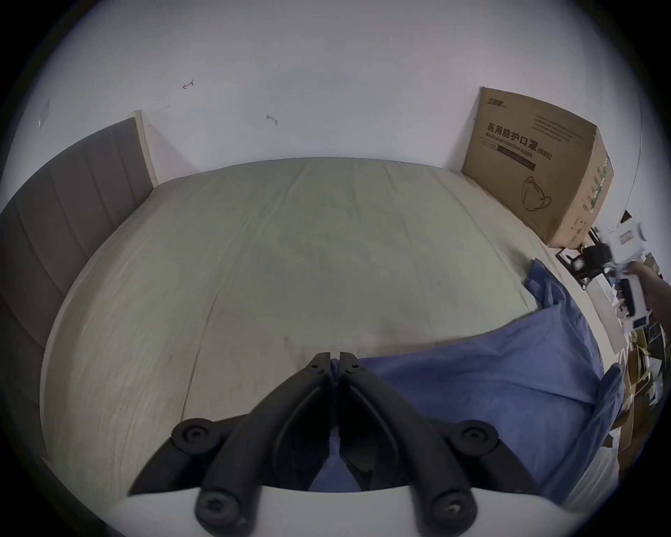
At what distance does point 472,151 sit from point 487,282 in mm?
860

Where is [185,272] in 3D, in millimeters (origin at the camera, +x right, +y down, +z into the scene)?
(-243, 5, 261)

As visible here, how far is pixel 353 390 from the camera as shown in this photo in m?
0.07

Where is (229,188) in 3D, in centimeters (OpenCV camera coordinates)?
(-30.6, -23.4, 49.0)

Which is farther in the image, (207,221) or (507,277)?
(207,221)

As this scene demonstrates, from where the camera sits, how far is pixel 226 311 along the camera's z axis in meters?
0.22

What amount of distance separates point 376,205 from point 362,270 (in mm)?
213

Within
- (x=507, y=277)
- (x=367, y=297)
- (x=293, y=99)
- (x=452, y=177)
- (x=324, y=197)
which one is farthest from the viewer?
(x=452, y=177)

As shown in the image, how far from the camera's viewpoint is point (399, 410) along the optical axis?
0.06m

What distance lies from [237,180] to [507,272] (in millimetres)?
749

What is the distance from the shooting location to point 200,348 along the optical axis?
0.602ft

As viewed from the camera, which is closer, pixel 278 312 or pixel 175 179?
pixel 278 312

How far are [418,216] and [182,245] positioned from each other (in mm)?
493

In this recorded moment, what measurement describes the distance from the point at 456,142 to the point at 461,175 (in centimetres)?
17.4

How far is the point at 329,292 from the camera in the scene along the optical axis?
0.829 feet

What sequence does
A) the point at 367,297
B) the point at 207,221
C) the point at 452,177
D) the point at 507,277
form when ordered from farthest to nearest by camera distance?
the point at 452,177 → the point at 207,221 → the point at 507,277 → the point at 367,297

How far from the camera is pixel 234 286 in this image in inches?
9.81

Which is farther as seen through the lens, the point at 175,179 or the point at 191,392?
the point at 175,179

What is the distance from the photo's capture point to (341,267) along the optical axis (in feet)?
0.93

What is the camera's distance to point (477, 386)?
155 millimetres

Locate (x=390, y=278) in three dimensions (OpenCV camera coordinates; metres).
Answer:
(0.077, 0.012, 0.274)

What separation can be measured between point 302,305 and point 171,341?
0.18 metres

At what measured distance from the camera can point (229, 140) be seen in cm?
60.3
